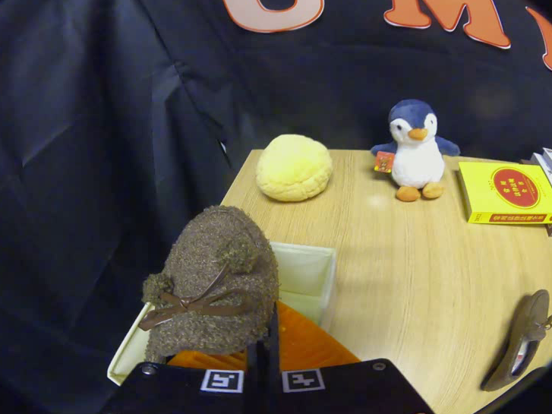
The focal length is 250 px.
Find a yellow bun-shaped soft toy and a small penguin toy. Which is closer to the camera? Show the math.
Yellow bun-shaped soft toy: pixel (296, 159), depth ≈ 48.9 cm
Small penguin toy: pixel (421, 148), depth ≈ 42.4 cm
Compare the depths: 42.4 < 48.9
Answer: small penguin toy
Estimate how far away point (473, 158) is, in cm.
54.1
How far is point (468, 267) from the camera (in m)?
0.333
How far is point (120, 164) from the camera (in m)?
0.652
